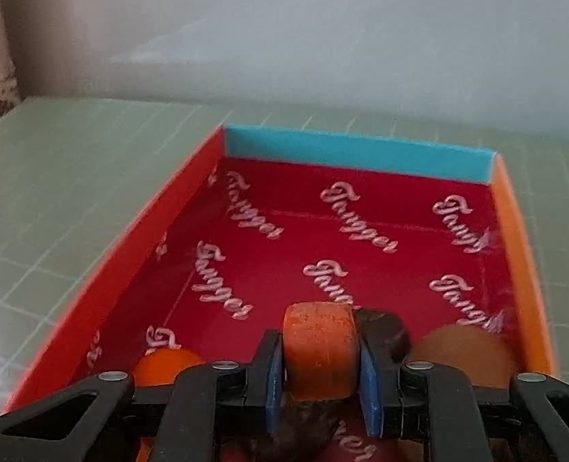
Question: Is the camera more than 30 inches away from the point at 332,54? (Y/N)
Answer: N

Question: Depth-wise, the point at 276,47 or the point at 232,347: which comes first?
Answer: the point at 232,347

Question: Depth reading at the point at 551,19 (inches)? Roughly is fine.
Answer: about 15 inches

Question: How far from the camera would you say the point at 103,345 is (inches)? Roughly is fine.
Answer: about 8 inches

Question: Guess how far the point at 115,398 is from the lens. (Unit: inches) Roughly is fine.
Answer: about 3 inches

Question: How far away does the point at 537,396 sit from the point where this was shot (inches)? Roughly is fine.
Answer: about 3 inches

